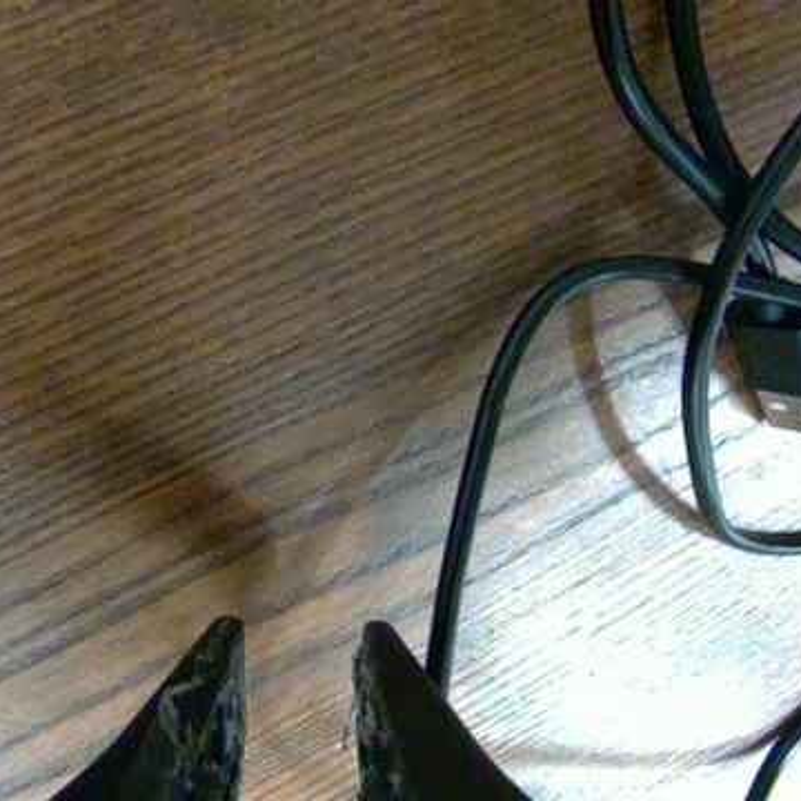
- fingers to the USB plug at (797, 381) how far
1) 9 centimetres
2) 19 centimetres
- 1)
